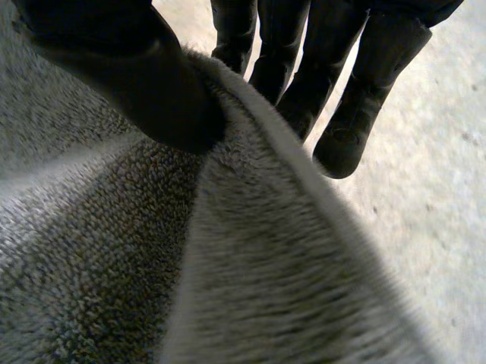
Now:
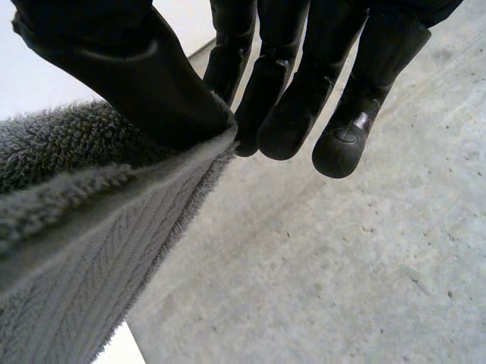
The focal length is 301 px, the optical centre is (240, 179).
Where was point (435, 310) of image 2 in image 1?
[370, 228]
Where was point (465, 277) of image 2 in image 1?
[384, 189]
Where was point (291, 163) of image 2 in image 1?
hidden
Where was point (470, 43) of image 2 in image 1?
out of view
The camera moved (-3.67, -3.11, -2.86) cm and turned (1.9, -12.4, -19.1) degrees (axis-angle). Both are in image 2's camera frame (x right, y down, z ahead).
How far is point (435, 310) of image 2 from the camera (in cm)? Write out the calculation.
In image 1: (370, 228)
Lens distortion: small
With the camera's turn undone = (370, 228) rotated by (-1.9, 12.4, 19.1) degrees = (427, 302)
Disparity in x = 427 − 435 = -8 px, too small to triangulate
Depth by eye ≈ 57.6 cm
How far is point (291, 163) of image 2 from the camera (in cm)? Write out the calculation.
In image 1: hidden, so can't triangulate
Depth by eye ≈ 76.2 cm
